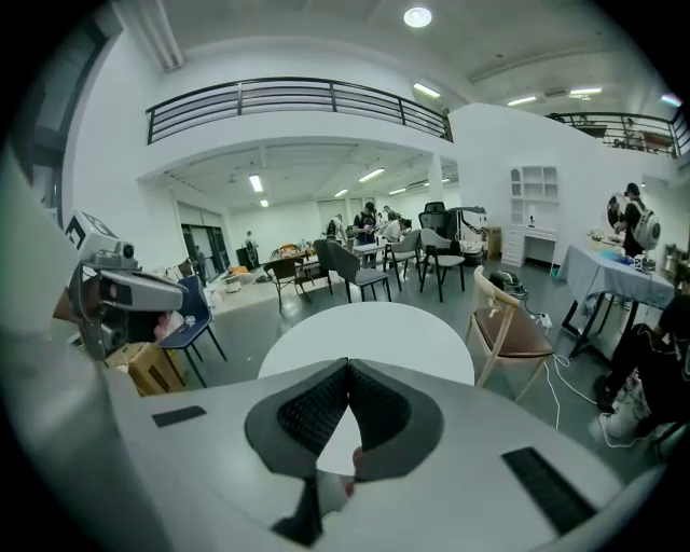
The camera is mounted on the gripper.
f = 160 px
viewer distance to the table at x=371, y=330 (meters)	0.5
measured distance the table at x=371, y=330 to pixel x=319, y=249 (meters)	1.7
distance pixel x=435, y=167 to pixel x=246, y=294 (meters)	5.4
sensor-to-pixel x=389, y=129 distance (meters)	2.4
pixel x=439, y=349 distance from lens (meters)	0.4
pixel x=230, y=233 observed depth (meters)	5.0
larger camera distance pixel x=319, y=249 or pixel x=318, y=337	pixel x=319, y=249
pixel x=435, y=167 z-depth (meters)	3.1
